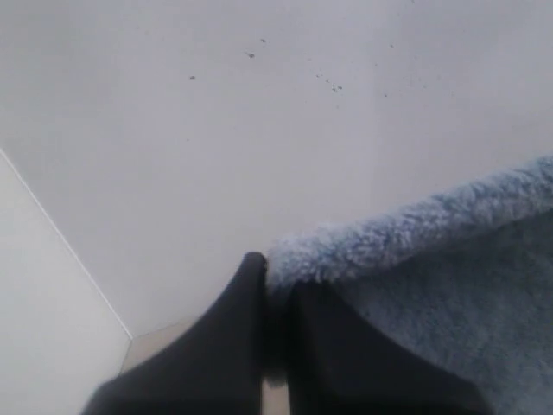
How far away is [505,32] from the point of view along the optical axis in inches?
24.14

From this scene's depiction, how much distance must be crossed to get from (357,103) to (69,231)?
1.768 ft

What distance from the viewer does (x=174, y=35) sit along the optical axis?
0.607 meters

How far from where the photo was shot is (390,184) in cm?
72.4

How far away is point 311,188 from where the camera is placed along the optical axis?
0.725 metres

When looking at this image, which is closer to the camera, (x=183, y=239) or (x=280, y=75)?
(x=280, y=75)

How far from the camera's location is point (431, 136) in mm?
685

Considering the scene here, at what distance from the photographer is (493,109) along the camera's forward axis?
0.667m

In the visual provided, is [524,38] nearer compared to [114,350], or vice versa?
[524,38]

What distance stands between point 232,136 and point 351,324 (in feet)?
2.021

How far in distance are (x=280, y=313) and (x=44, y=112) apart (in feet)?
2.200

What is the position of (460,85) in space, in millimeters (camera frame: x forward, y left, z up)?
(647, -281, 155)

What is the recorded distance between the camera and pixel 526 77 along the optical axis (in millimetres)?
645

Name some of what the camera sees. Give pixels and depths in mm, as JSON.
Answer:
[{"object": "white wall", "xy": [260, 130], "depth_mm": 675}]

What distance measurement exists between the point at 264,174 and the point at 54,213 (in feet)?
1.207

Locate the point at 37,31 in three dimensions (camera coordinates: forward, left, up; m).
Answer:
(0.600, 0.331, 0.219)

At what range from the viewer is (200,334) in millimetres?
74

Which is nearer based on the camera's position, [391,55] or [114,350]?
[391,55]
